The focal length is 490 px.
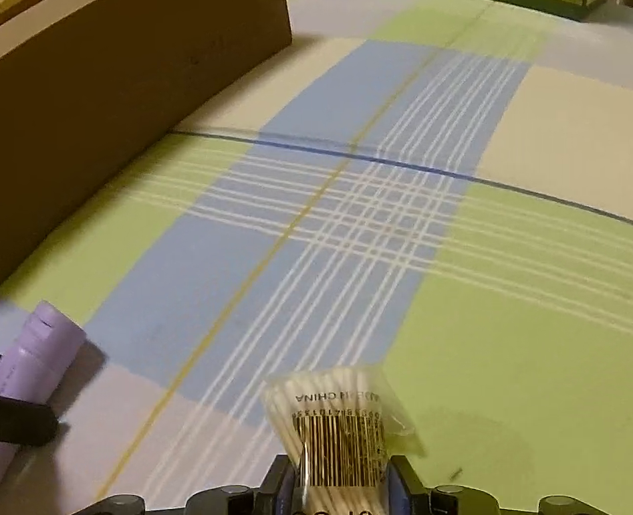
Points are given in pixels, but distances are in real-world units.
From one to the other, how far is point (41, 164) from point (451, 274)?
24.2 centimetres

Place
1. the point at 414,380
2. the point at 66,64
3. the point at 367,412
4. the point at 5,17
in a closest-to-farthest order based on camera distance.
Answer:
the point at 367,412 < the point at 414,380 < the point at 66,64 < the point at 5,17

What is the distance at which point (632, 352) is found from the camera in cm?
17.6

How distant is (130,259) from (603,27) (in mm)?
493

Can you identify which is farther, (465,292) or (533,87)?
(533,87)

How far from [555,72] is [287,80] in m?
0.210

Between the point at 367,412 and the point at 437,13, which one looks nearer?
the point at 367,412

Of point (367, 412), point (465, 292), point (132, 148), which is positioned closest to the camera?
point (367, 412)

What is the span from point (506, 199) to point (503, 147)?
0.050 m

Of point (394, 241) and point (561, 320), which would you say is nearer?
point (561, 320)

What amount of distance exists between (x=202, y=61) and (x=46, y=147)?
0.456ft

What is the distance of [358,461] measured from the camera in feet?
0.387

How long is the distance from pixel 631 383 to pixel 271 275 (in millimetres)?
166

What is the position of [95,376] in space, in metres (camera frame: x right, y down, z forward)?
(-0.100, 0.050, 0.206)

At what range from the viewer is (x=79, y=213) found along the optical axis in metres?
0.303

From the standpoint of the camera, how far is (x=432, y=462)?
159mm

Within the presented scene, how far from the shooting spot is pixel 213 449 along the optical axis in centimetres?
17.4

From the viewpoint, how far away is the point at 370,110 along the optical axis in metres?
0.327

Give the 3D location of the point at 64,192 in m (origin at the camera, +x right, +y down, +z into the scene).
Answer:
(-0.161, -0.047, 0.293)

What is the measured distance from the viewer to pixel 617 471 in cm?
14.3

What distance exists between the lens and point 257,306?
0.221 metres

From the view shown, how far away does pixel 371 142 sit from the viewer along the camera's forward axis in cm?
30.0

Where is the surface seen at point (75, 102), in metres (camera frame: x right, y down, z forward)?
(-0.148, -0.102, 0.277)
